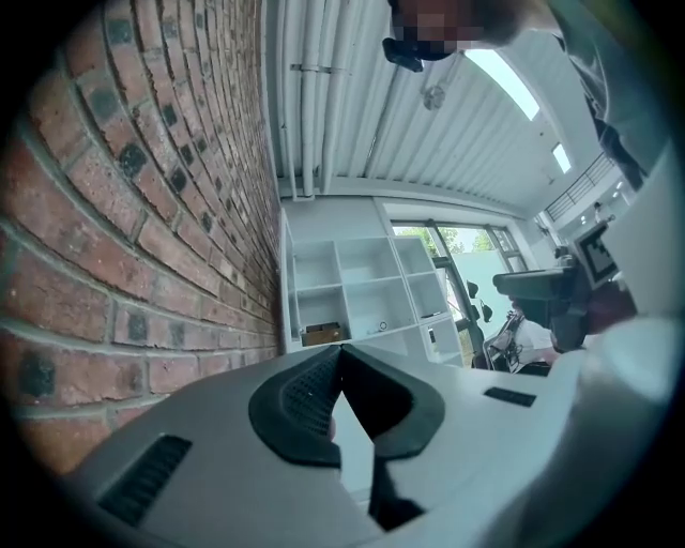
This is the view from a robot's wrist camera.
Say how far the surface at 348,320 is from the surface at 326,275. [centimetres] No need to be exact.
41
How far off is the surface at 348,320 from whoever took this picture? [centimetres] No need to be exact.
86
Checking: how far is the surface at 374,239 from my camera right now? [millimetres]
1118
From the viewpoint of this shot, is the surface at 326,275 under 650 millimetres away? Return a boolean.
False
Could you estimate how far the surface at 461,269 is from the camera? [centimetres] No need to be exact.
203
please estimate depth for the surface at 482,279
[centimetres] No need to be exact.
205
